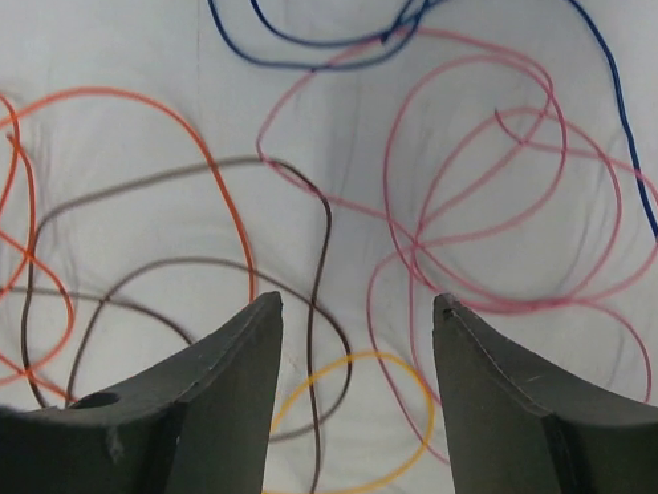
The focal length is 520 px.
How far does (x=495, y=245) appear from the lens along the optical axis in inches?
7.76

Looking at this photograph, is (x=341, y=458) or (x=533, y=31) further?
(x=341, y=458)

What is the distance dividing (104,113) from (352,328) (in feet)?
0.449

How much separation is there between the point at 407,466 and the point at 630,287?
0.116 meters

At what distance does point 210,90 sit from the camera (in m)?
0.210

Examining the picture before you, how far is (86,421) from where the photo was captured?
0.053 metres

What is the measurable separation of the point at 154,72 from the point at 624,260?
0.199 m

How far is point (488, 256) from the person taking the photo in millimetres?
198

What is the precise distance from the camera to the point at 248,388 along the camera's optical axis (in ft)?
0.347

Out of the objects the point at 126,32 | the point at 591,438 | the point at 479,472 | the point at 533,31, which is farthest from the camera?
the point at 126,32

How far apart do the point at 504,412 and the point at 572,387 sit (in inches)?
0.55

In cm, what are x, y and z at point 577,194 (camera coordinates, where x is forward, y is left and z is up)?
(18.8, -9.3, 2.0)

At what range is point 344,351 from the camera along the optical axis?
0.710 ft

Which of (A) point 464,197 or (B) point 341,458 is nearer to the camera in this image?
(A) point 464,197

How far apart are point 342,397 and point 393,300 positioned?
0.048 metres

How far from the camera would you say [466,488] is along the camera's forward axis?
3.98 inches

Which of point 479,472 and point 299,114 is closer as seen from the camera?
point 479,472

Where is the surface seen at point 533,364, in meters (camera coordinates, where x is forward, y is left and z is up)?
(0.089, -0.036, -0.021)

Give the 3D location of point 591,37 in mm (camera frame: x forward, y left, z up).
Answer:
(179, -94, 75)

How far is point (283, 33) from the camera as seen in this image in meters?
0.201

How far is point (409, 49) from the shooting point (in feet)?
0.631

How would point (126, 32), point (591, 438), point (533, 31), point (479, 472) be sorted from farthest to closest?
point (126, 32)
point (533, 31)
point (479, 472)
point (591, 438)

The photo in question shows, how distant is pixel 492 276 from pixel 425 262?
2.7 centimetres
